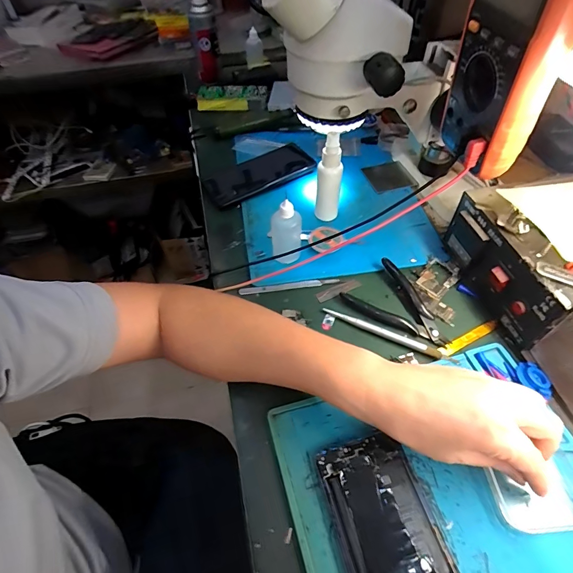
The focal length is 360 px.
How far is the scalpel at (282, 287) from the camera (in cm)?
43.6
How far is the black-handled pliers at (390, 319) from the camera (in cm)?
40.7
